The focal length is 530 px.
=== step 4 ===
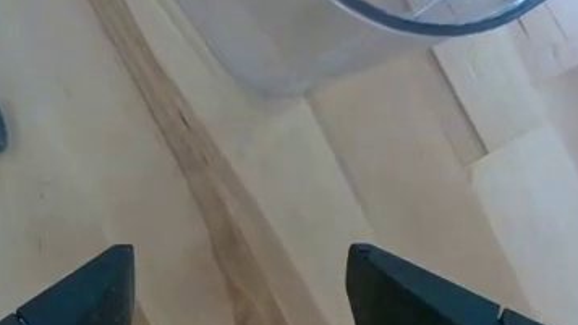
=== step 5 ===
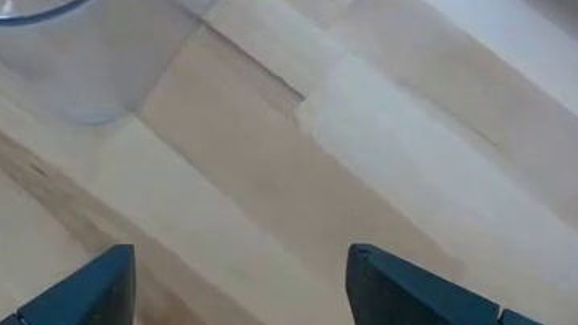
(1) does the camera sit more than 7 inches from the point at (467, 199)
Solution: Yes
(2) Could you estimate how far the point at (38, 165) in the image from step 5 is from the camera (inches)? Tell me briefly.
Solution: 8 inches from the camera.
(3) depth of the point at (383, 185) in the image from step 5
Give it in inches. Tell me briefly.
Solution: Somewhere near 9 inches.
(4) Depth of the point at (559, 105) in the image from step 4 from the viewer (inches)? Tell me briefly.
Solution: Its depth is about 9 inches.
